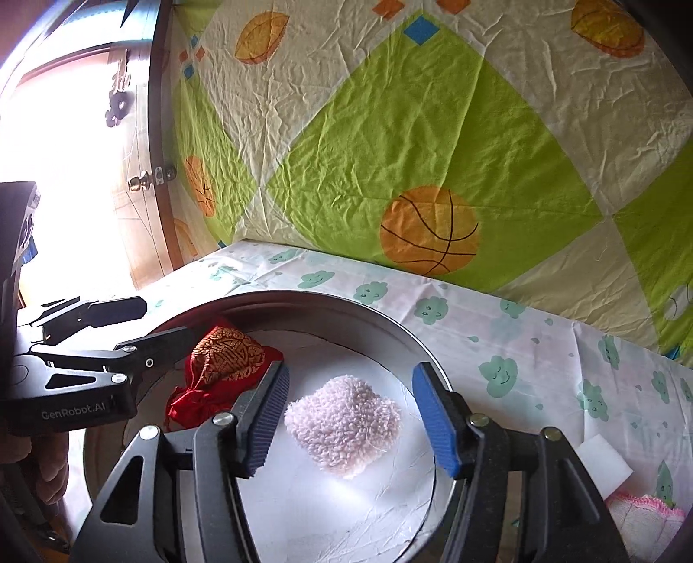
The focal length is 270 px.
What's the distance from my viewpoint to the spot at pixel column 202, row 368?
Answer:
Somewhere near 19.4 centimeters.
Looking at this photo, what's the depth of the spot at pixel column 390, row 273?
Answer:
Estimated at 41.7 centimeters.
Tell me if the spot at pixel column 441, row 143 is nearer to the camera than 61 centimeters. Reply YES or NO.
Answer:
YES.
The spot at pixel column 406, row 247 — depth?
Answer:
Roughly 38.2 centimeters.
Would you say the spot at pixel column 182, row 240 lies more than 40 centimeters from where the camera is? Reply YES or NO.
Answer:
YES.
